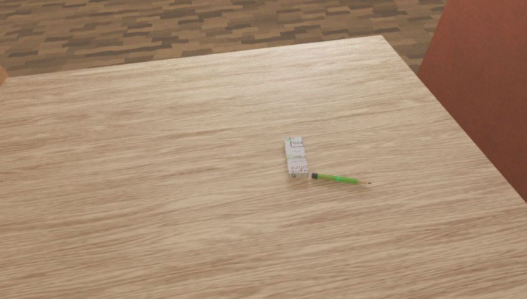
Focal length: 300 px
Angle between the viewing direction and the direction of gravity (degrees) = 41
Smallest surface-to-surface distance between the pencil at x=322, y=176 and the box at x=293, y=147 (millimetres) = 6
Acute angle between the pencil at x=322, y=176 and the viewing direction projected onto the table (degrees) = 77
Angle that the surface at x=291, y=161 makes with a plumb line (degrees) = 89
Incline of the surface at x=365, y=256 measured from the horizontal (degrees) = 0
